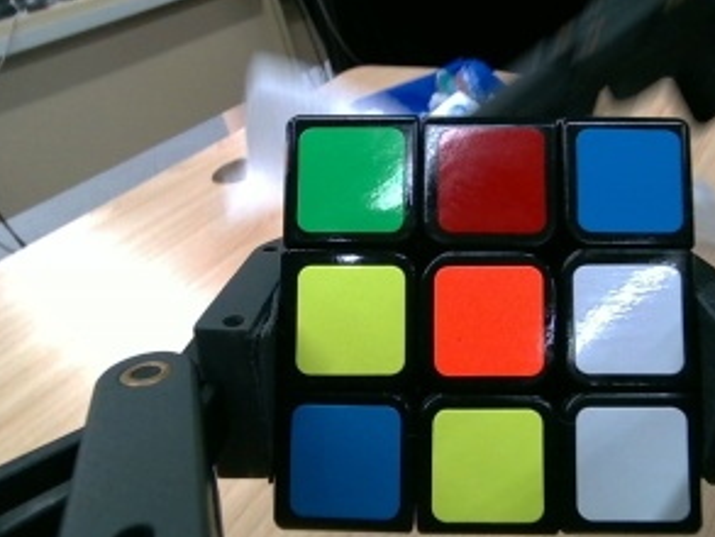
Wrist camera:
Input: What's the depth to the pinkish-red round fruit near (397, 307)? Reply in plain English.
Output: I can't answer that: there isn't a pinkish-red round fruit in the photo.
Input: At which pixel can you see a scrambled colour cube, and how far away, in inches?
Output: (486, 325), 2.9in
Input: Say the depth of point (32, 467). Reply in plain English.
Output: 2.6in, roughly.
